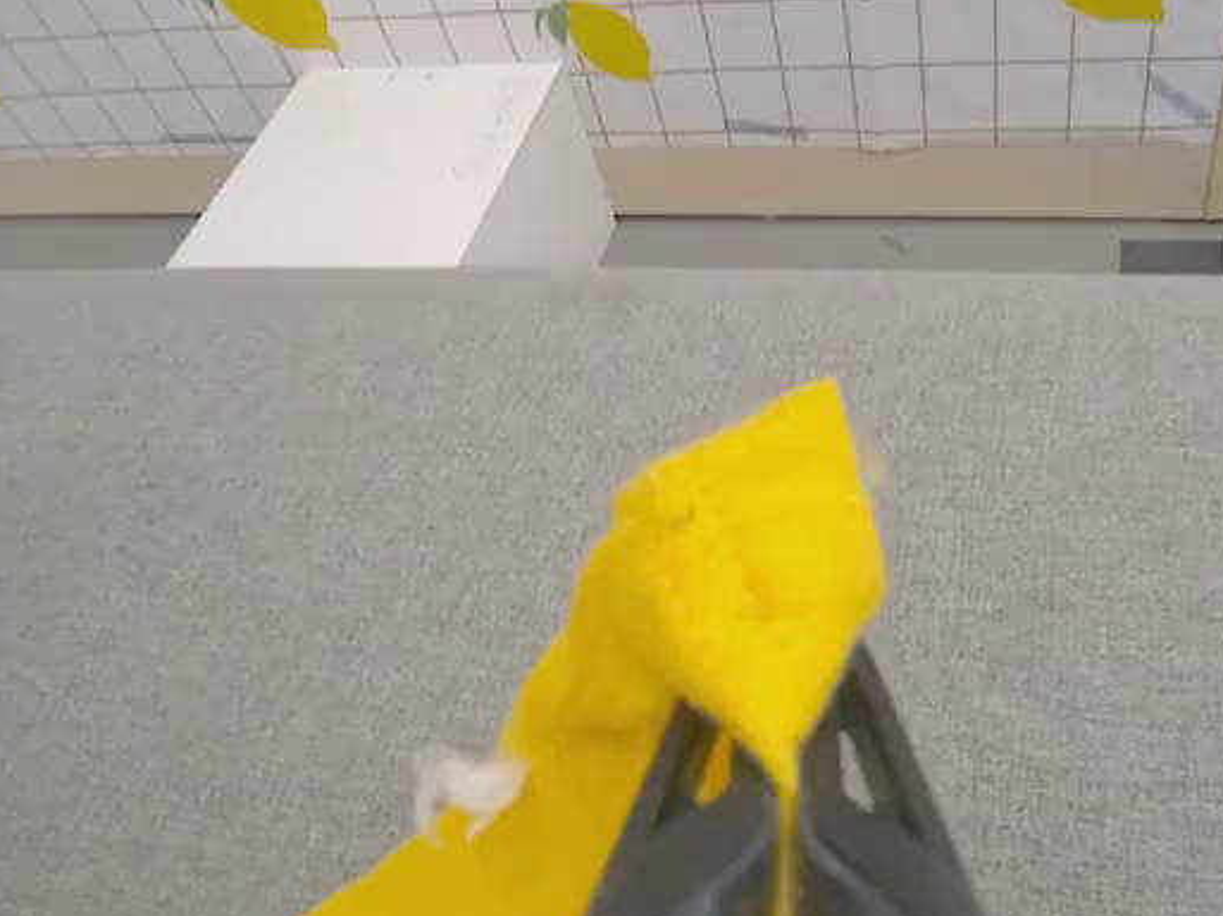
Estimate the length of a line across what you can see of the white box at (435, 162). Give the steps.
Real size ~ 25.7 cm
Opposite edges: (241, 162), (597, 162)
Size in pixels = 597 - 241 = 356 px
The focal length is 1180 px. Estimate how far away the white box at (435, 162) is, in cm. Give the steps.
Depth = focal length * real size / size in pixels = 1180 * 25.7 / 356 = 85.2 cm
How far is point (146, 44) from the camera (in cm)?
91.6
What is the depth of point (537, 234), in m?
0.838
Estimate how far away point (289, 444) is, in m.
0.335
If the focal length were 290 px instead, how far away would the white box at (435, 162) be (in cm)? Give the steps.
Depth = focal length * real size / size in pixels = 290 * 25.7 / 356 = 20.9 cm
